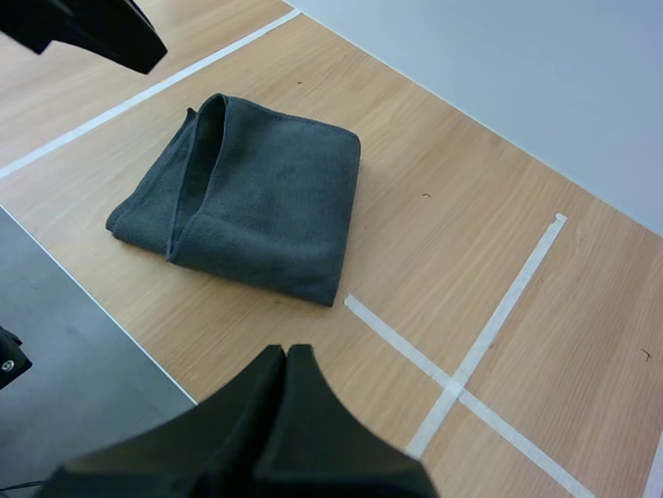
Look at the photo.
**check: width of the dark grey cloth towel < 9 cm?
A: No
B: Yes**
A

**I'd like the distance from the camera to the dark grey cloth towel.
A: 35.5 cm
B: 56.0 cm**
A

